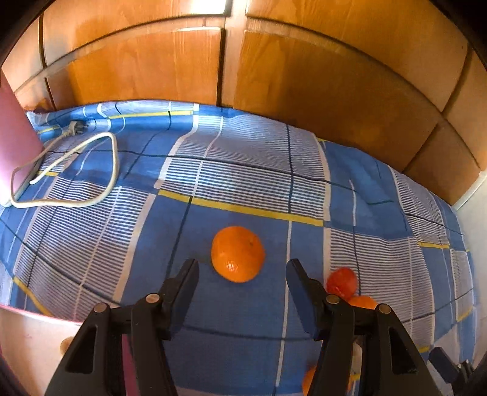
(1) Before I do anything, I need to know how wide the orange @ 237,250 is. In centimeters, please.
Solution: 3.8 cm.
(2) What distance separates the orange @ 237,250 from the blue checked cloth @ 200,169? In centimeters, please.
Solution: 10.1 cm.
